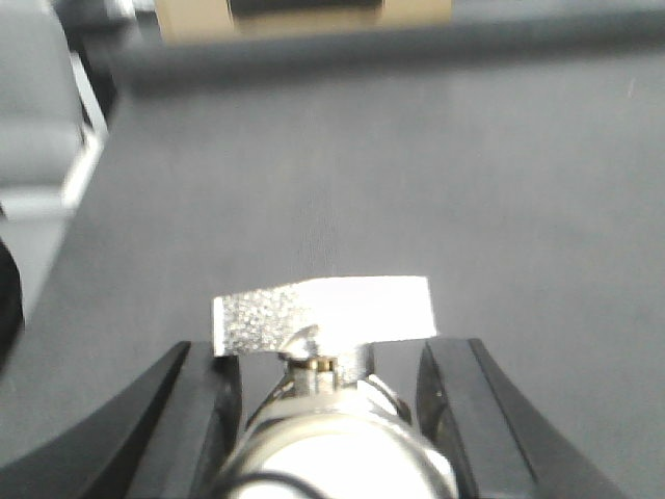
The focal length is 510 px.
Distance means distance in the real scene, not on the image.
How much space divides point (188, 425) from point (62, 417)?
1.439 ft

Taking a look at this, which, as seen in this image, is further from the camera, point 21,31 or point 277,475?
point 21,31

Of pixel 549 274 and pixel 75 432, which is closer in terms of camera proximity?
pixel 75 432

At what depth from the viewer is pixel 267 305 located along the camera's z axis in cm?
9.9

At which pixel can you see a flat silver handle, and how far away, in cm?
[321, 312], 9.6 cm

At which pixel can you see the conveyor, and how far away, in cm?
(436, 188), 65.1 cm

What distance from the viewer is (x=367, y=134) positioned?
0.749 meters

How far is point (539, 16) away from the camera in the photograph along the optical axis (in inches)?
32.78

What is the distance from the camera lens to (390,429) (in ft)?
0.267

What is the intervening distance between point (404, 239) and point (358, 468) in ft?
1.710

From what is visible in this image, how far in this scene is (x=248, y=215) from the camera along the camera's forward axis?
63.3 centimetres

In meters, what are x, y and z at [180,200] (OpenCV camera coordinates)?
(-0.181, -0.035, 0.663)

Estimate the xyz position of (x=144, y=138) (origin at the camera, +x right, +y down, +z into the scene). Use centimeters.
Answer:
(-26.3, -13.3, 77.2)

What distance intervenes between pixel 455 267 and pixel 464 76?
0.433 meters

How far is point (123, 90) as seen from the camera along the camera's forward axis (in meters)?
0.873

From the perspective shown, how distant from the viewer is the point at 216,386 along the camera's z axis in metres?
0.096

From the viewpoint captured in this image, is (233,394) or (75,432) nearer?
(75,432)

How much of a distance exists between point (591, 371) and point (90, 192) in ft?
2.030

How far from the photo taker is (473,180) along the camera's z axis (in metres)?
0.660
